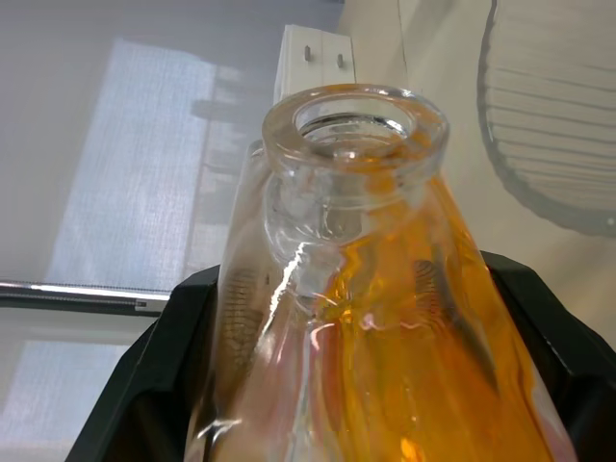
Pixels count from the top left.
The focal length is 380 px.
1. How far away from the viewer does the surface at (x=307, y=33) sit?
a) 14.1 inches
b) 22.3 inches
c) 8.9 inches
b)
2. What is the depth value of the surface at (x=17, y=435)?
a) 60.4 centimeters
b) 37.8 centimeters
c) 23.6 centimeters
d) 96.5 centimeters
a)
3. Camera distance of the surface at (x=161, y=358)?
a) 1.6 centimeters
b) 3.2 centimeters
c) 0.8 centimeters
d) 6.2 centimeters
d)
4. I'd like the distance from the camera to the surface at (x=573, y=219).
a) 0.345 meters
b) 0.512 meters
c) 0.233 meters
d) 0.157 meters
d)
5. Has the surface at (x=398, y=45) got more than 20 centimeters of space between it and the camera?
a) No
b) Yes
b)
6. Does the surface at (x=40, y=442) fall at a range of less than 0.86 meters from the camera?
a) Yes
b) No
a)
